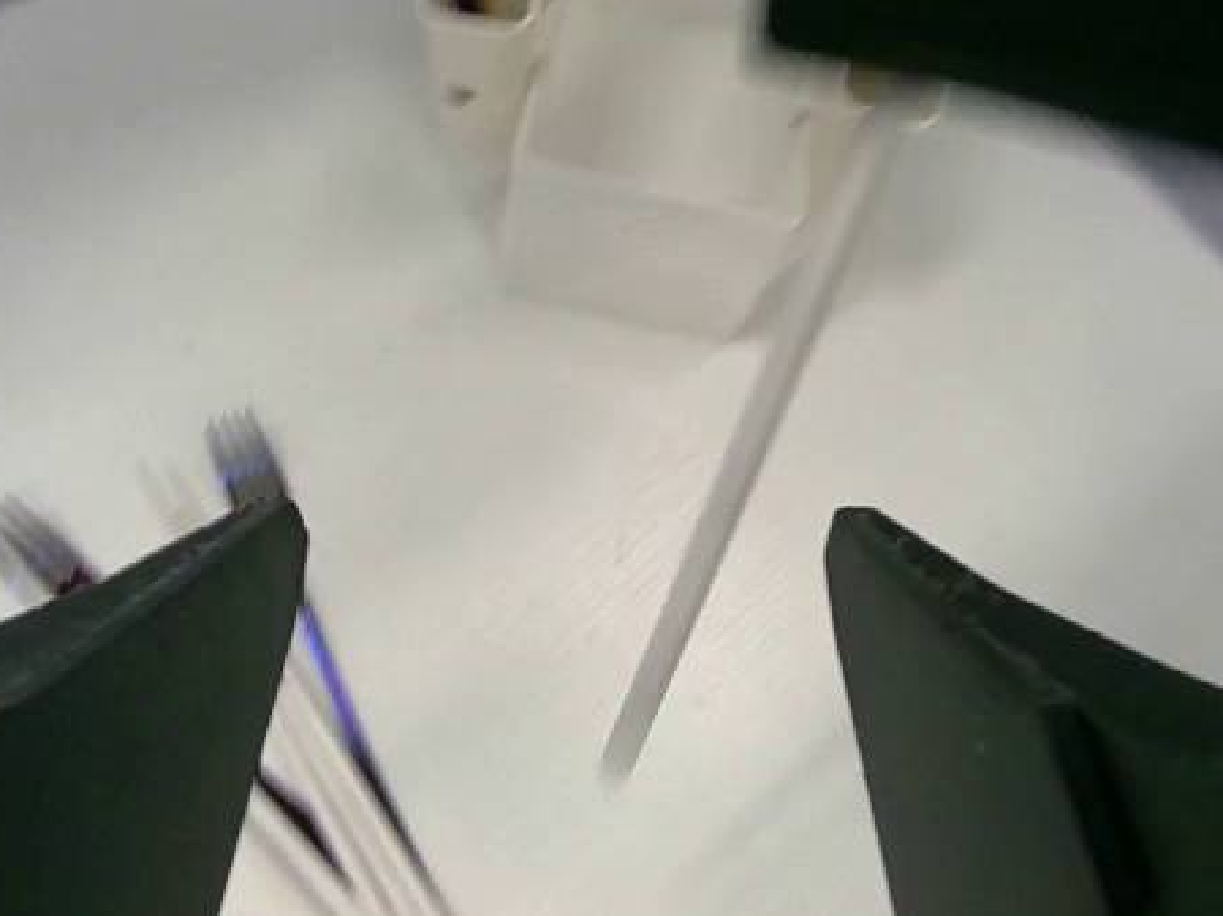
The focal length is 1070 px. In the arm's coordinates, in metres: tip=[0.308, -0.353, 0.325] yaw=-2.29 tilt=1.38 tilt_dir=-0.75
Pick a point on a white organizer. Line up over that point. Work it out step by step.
White organizer: at (659, 197)
Spot straight below the gripper: (440, 812)
Error right in the picture ≈ 0.061 m
Error up in the picture ≈ 0.217 m
Picture right, in the arm's axes = (cos(yaw), sin(yaw)) = (cos(-2.29), sin(-2.29)) = (-0.659, -0.752)
Picture up, in the arm's axes = (-sin(yaw), cos(yaw)) = (0.752, -0.659)
Move = error right × picture right + error up × picture up = 0.061 × (-0.659, -0.752) + 0.217 × (0.752, -0.659) = (0.123, -0.189) m
Target = tip + move = (0.308, -0.353) + (0.123, -0.189) = (0.431, -0.542) m
Length of the move = √(0.123² + (-0.189)²) = 0.225 m
Lined up to begin with (within 0.02 m)? 0.225 ≥ 0.02, so no
